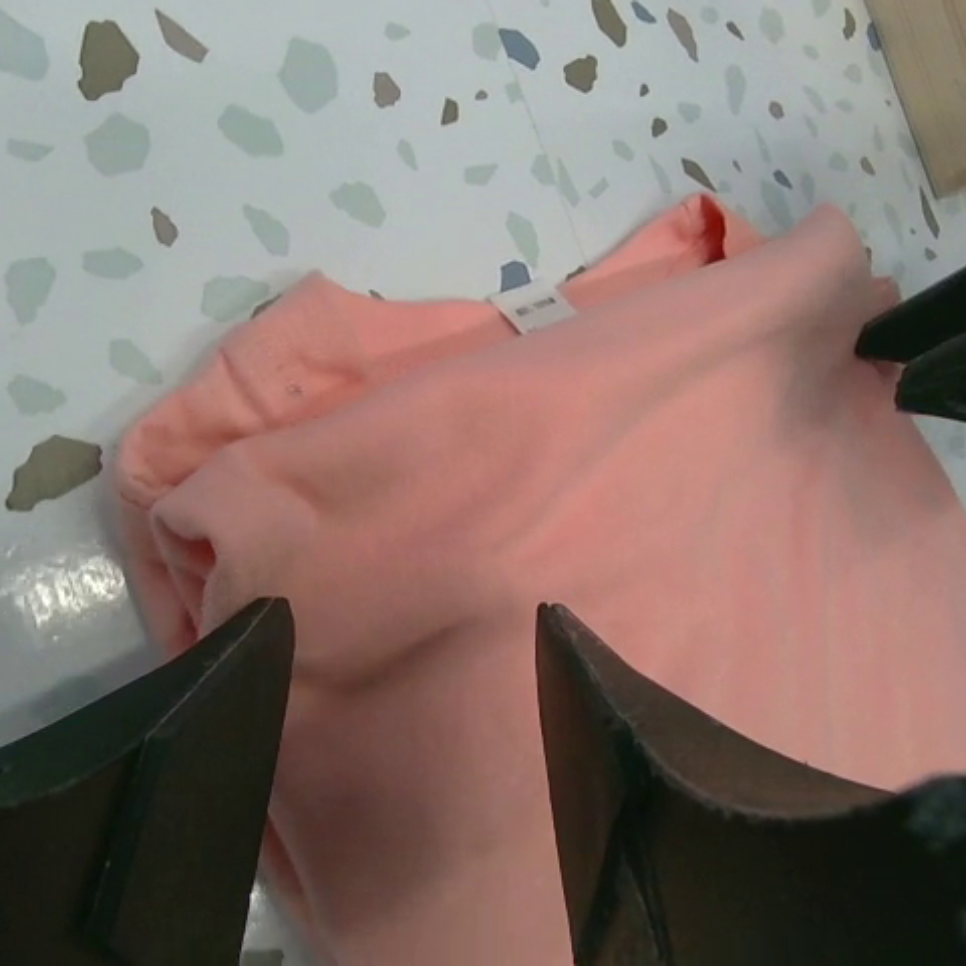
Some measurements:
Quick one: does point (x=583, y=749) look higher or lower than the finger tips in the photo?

Lower.

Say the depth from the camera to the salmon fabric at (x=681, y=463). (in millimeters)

About 216 millimetres.

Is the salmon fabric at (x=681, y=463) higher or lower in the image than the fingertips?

Higher.

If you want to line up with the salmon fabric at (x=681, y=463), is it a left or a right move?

Right.

